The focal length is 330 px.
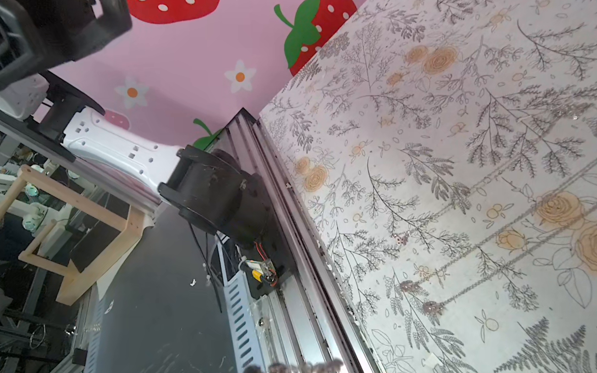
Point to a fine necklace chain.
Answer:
[307,368]

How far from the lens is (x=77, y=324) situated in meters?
0.701

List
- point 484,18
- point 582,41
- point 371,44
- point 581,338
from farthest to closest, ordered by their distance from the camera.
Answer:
1. point 371,44
2. point 484,18
3. point 582,41
4. point 581,338

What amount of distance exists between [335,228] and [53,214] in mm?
1174

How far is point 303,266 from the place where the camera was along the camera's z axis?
0.395 meters

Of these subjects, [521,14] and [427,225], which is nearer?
[427,225]

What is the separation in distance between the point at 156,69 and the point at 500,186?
0.574 m

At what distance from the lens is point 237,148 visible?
2.086 feet

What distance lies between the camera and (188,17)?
0.577 meters

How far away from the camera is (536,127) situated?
1.046 ft

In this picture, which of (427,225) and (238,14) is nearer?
(427,225)

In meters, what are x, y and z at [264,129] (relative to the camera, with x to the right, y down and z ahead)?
(-0.068, -0.100, 0.618)

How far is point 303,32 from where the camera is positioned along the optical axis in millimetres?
662

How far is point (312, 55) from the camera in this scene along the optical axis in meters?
0.693

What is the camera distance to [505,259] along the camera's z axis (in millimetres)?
279

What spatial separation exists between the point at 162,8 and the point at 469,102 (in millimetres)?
500

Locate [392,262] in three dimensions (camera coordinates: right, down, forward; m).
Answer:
(0.090, 0.071, 0.333)

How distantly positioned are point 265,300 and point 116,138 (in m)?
0.265
